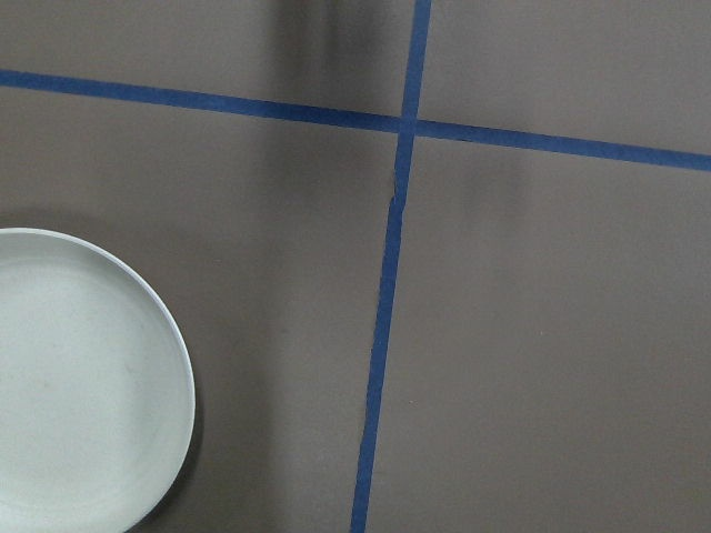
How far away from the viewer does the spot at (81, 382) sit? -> 33.2 cm
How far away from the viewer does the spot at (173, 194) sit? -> 32.7 cm
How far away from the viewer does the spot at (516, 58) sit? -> 32.5 cm
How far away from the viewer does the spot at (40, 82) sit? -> 32.0 cm
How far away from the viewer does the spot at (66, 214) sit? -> 32.7 cm
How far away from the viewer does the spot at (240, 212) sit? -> 32.9 cm
